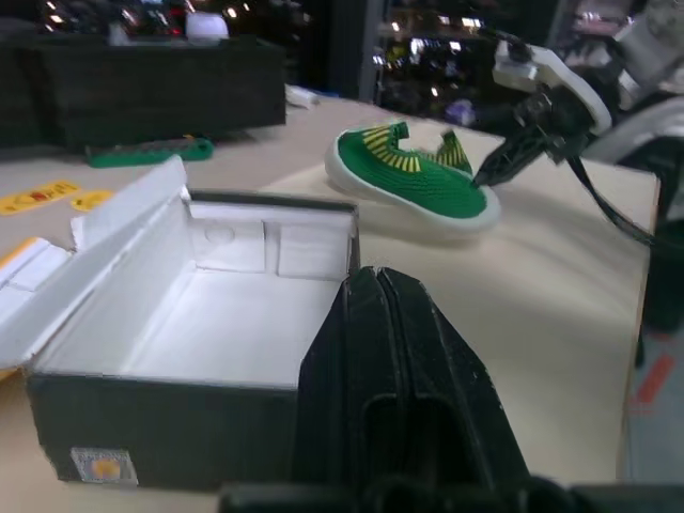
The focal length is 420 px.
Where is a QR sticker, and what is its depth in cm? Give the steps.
Pixel: (100, 465)
Edge pixels: (75, 464), (134, 468)
Apparent span = √((134 - 75)² + (468 - 464)²) = 59 px
Actual span ≈ 2.4 cm
Depth = focal length · actual span / apparent span = 420 · 2.4 / 59 = 17.1 cm
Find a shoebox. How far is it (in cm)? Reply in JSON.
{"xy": [160, 337], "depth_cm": 25.2}
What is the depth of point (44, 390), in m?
0.154
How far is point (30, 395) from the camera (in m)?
0.156
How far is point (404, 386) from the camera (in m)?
0.060
